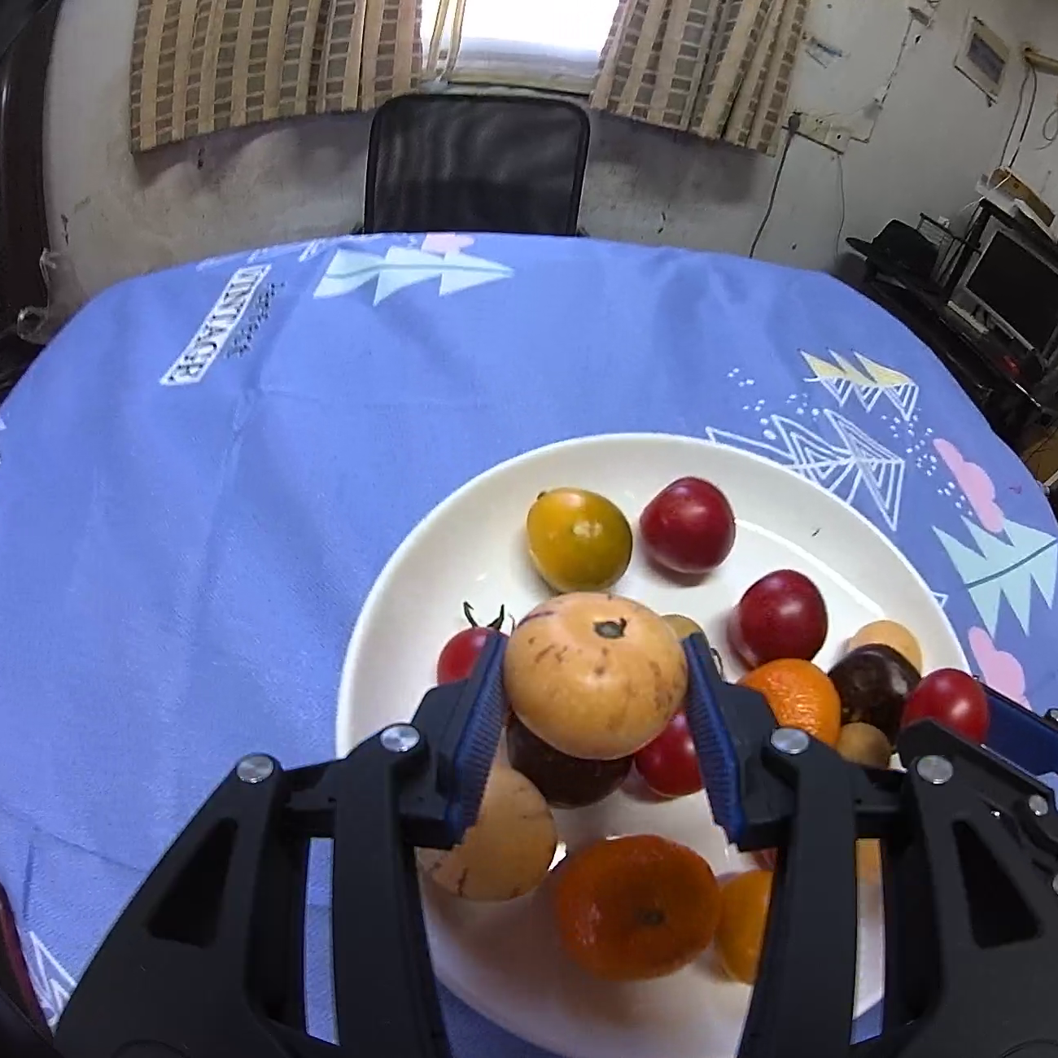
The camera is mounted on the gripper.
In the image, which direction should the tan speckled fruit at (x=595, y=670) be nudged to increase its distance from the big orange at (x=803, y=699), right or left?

Left

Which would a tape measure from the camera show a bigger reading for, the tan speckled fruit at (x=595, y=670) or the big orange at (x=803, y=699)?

The big orange

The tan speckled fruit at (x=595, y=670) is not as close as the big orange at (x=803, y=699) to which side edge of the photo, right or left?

Right

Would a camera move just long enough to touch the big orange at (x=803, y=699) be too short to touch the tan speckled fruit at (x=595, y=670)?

No

